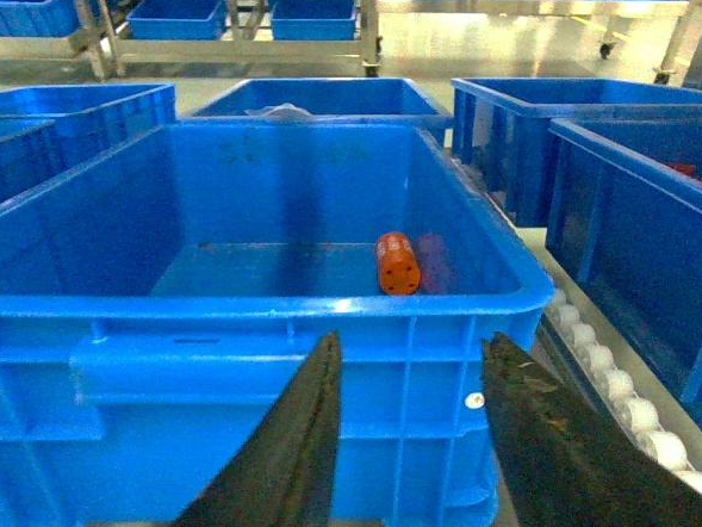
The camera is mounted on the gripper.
Query: Determine the additional camera distance of pixel (163, 266) over the blue crate seen at (263, 369). Give it in cm.
Result: approximately 36.8 cm
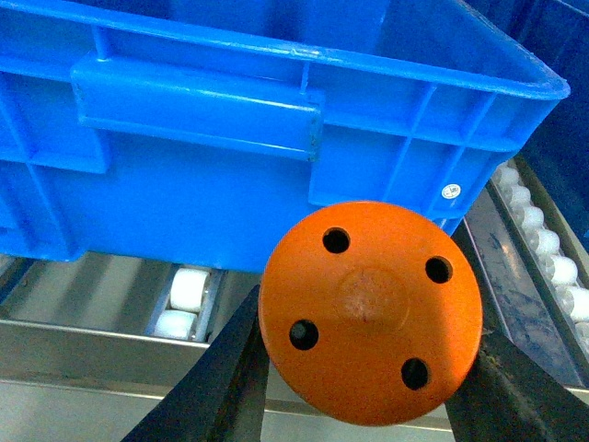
Query: Determine the additional camera distance of the blue crate seen at (231, 138) over the orange cap seen at (370, 310). Give it in cm.
Result: approximately 7.8 cm
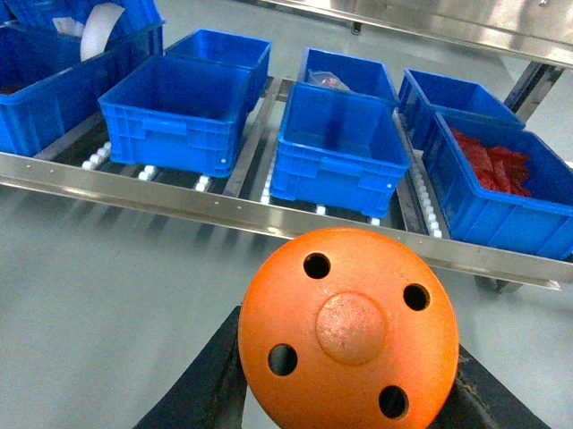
Query: Determine the additional camera distance of pixel (375, 85) over pixel (467, 382). Give it in cm.
Result: approximately 149.9 cm
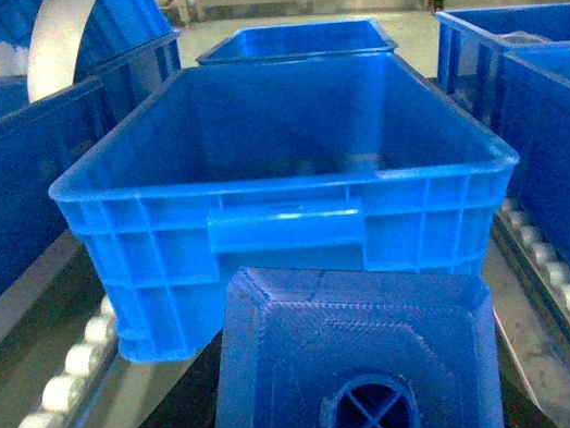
Query: Determine the additional camera distance of pixel (123, 130) over the open blue crate seen at (288, 211). Give it in cm.
Result: approximately 14.0 cm
